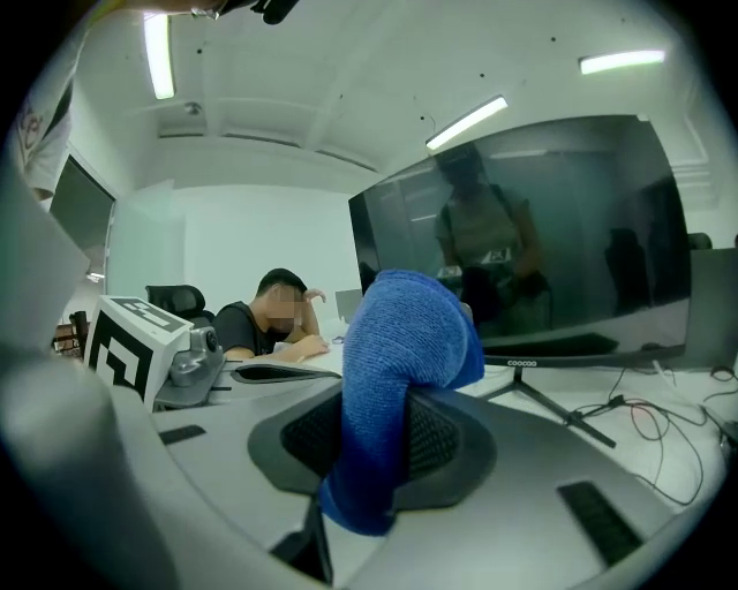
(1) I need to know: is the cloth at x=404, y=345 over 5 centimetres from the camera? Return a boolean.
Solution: true
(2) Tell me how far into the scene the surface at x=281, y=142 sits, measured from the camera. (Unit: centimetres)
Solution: 197 centimetres, roughly.
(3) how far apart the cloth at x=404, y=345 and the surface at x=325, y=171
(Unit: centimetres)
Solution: 306 centimetres or so.
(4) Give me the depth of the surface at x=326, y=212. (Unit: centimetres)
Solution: Estimated at 221 centimetres.
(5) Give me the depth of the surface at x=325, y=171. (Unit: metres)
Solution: The depth is 2.31 metres.
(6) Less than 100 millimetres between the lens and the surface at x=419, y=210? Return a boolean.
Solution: false
